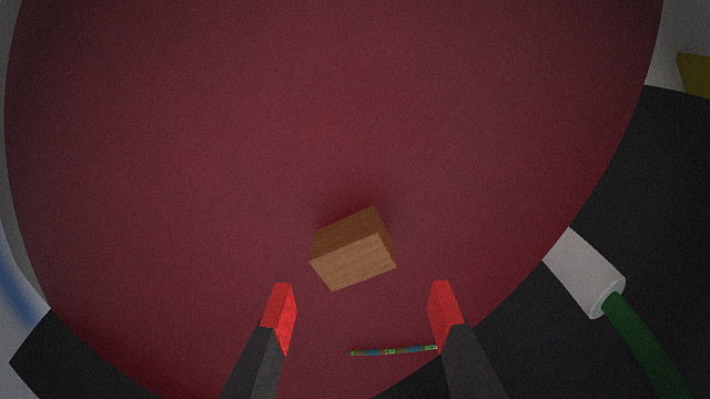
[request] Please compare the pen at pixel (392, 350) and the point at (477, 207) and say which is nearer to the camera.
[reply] The point at (477, 207).
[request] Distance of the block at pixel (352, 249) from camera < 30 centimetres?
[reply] Yes.
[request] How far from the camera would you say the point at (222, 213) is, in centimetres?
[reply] 20.0 centimetres.
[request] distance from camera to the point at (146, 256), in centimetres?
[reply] 22.4 centimetres.
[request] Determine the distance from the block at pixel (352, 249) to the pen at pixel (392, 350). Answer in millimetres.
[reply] 188 millimetres.
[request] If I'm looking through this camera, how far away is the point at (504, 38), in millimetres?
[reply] 141 millimetres.
